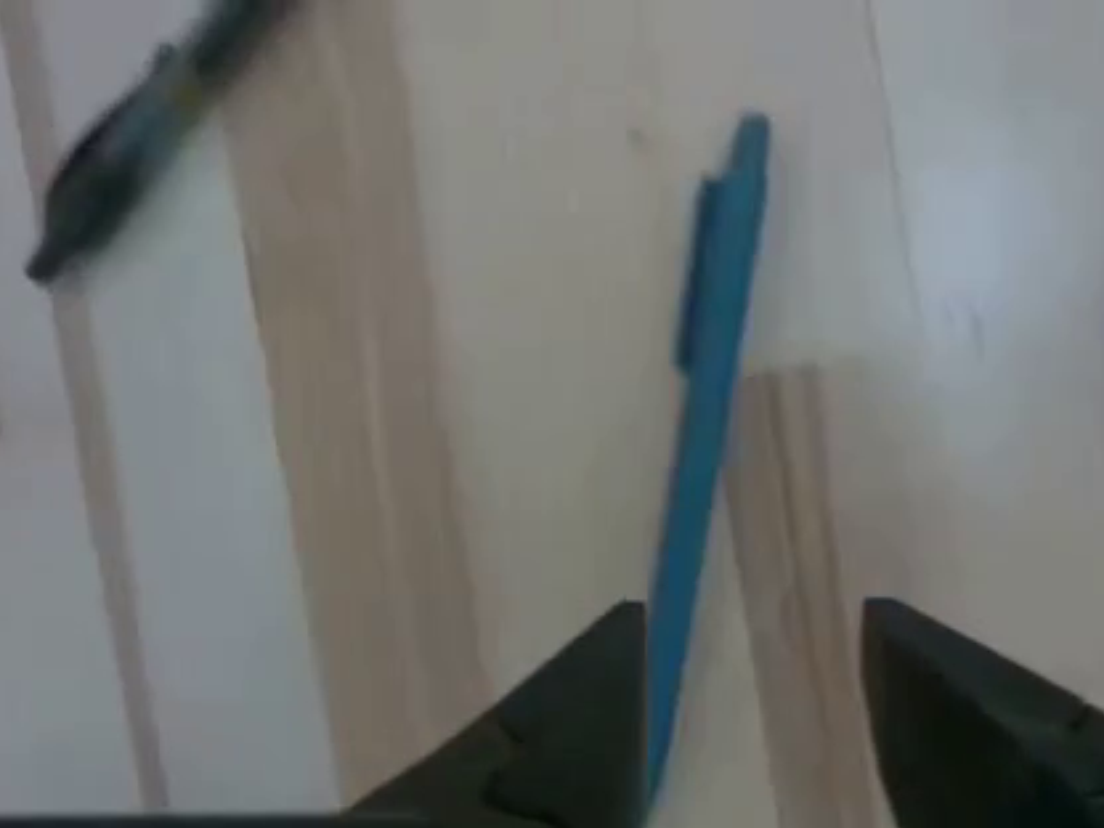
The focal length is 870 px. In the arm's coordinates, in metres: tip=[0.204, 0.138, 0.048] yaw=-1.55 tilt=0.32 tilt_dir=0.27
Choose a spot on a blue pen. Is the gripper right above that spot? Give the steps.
Blue pen: at (704, 423)
Spot straight below the gripper: (751, 557)
Offset right in the picture ≈ -0.009 m
Offset up in the picture ≈ 0.027 m
Picture right, in the arm's axes = (cos(yaw), sin(yaw)) = (cos(-1.55), sin(-1.55)) = (0.021, -1.000)
Picture up, in the arm's axes = (-sin(yaw), cos(yaw)) = (1.000, 0.021)
Move = offset right · picture right + offset up · picture up = -0.009 · (0.021, -1.000) + 0.027 · (1.000, 0.021) = (0.027, 0.010) m
New position = tip + move = (0.204, 0.138) + (0.027, 0.010) = (0.231, 0.148) m
Distance to move = √(0.027² + 0.010²) = 0.029 m
Lined up (within 0.02 m)? 0.029 ≥ 0.02, so no
